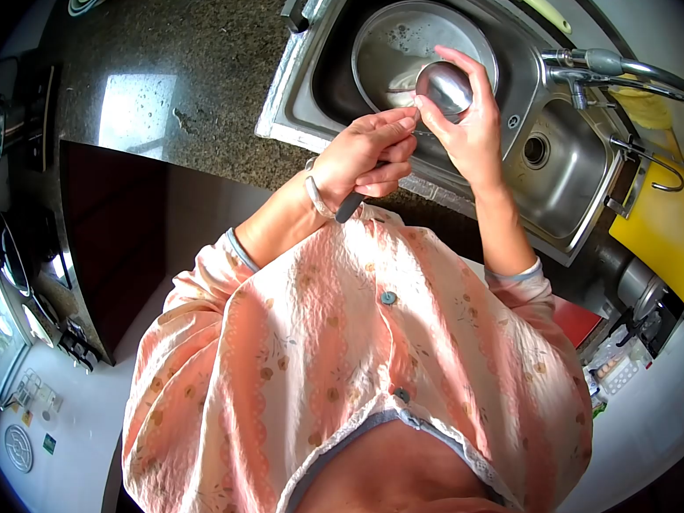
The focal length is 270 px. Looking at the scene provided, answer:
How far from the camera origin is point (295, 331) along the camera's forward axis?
7.48 inches

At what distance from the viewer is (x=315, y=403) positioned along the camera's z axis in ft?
0.50

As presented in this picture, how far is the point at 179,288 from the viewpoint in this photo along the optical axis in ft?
0.87

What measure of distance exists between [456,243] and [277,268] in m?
0.42

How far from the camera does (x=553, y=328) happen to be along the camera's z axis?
8.69 inches

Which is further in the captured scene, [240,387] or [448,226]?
[448,226]

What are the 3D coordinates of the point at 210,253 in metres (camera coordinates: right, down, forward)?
(-0.144, -0.003, 0.270)

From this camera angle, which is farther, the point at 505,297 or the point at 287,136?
the point at 287,136

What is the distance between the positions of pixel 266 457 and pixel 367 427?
6.6 cm

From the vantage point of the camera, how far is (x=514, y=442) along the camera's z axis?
5.05 inches

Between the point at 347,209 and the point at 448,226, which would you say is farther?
the point at 448,226

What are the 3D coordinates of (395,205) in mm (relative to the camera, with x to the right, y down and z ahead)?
(97, -94, 482)

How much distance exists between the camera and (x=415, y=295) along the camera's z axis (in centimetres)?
22.5

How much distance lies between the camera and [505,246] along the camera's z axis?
0.27m

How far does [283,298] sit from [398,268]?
0.355 feet

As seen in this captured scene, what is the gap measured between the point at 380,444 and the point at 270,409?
7.4 centimetres

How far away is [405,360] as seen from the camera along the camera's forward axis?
0.576 feet

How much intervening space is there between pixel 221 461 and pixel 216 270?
19.6cm

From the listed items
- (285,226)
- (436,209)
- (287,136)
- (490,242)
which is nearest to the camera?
(285,226)

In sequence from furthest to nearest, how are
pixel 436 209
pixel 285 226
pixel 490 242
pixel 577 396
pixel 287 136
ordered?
1. pixel 436 209
2. pixel 287 136
3. pixel 490 242
4. pixel 285 226
5. pixel 577 396

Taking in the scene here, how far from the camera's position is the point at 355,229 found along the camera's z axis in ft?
0.92

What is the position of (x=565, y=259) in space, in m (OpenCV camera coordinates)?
(0.618, 0.007, 0.554)

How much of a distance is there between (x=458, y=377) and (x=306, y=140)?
0.41 meters
